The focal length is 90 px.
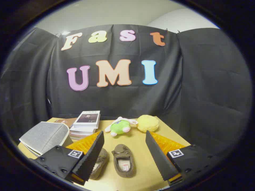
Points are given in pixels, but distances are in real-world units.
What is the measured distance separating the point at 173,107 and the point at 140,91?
0.525m

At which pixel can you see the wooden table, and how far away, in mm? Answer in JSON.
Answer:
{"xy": [168, 133], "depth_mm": 508}

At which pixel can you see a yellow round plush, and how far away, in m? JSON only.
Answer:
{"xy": [148, 123], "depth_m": 0.559}

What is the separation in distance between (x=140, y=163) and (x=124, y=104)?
2.392ft

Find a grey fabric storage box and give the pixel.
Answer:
(44, 136)

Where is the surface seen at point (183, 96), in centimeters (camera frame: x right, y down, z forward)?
(72.1, 0.6, 96.0)

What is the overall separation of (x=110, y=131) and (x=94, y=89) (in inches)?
21.99

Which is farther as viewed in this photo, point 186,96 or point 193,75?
point 186,96

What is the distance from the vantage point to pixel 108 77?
904mm

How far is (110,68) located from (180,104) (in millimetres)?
1024

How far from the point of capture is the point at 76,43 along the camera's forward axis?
31.55 inches

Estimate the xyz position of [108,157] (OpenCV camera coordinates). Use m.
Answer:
(-0.093, 0.342, 0.312)

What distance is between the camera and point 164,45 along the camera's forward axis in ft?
2.963

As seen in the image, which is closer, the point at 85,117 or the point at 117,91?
the point at 85,117

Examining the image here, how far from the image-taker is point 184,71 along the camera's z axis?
91.5 cm

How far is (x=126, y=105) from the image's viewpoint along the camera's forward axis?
95.9 centimetres

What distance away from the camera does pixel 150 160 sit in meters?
0.282

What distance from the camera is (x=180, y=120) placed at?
1.011 meters

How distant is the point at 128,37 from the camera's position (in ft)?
2.742
